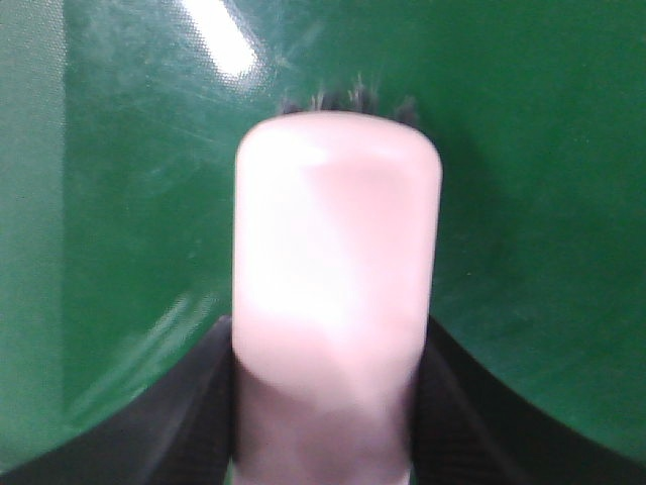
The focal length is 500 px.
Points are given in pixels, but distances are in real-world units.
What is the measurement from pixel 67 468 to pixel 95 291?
167mm

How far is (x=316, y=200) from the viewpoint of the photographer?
94 millimetres

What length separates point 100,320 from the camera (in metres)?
0.220

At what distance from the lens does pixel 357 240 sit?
0.316 ft

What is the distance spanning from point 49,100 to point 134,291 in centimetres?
8.2

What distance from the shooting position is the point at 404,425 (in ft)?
0.354

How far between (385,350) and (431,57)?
4.28 inches

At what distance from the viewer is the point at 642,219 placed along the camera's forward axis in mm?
181

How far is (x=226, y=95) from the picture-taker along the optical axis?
7.06 inches

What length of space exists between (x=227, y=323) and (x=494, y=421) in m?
0.063

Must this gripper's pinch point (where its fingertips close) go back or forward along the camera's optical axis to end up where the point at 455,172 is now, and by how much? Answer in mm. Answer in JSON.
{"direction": "forward", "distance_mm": 60}

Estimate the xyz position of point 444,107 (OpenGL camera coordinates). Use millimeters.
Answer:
(43, 42, -173)

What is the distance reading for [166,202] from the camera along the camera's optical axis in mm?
198

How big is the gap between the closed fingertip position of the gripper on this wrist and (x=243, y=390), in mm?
22

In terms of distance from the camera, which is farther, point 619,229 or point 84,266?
point 84,266

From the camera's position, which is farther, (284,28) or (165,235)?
(165,235)

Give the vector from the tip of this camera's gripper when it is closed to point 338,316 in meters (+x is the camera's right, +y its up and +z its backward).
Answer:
(0.003, 0.012, 0.022)

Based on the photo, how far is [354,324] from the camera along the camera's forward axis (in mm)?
99

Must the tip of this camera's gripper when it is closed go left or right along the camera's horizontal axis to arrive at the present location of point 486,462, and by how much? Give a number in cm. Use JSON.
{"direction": "right", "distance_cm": 2.4}

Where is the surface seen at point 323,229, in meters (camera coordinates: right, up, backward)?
(0.000, -0.001, -0.096)

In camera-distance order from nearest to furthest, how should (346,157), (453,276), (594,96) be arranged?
(346,157)
(594,96)
(453,276)

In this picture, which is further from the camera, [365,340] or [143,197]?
[143,197]

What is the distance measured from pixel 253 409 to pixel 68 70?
0.146 metres

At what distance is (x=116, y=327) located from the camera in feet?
0.723

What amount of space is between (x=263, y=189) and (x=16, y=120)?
14.6 centimetres

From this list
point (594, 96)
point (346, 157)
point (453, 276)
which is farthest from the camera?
point (453, 276)

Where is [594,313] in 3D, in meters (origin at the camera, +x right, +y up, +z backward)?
(0.106, -0.034, -0.195)
